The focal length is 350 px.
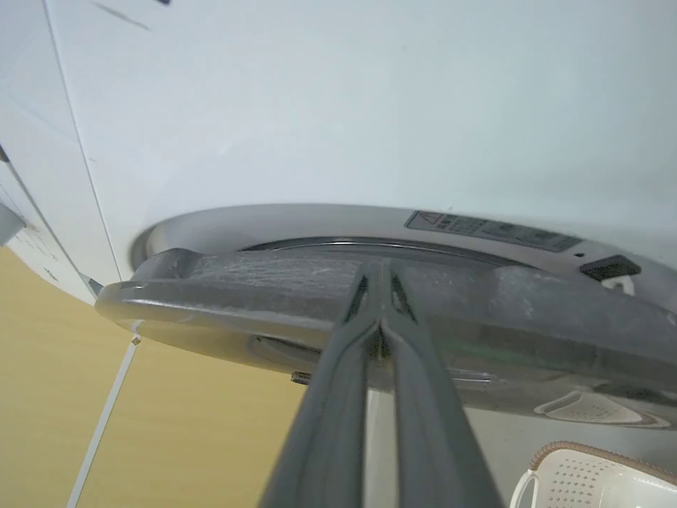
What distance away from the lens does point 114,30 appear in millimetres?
99

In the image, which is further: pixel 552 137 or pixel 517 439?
pixel 517 439

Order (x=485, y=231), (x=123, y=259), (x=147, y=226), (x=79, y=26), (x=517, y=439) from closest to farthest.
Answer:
(x=79, y=26), (x=485, y=231), (x=147, y=226), (x=123, y=259), (x=517, y=439)

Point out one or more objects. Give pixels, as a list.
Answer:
- washing machine door [522,310]

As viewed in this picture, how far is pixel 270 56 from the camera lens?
94 mm

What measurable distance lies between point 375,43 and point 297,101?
0.102ft

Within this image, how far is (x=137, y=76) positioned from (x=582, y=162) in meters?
0.140

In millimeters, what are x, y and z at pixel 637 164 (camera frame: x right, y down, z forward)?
(89, -27, 93)

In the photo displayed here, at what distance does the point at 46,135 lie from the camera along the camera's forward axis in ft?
0.500

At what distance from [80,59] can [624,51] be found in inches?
5.88

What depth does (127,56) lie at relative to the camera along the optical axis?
0.106 metres

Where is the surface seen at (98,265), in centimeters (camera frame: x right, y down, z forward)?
(-20.2, 1.0, 31.0)

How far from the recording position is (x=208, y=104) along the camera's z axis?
0.379ft

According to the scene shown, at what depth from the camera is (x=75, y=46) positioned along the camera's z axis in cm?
10.7

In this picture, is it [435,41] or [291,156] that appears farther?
[291,156]

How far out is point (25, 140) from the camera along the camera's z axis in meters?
0.160

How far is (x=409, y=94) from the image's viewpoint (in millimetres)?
93

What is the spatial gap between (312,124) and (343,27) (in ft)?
0.110
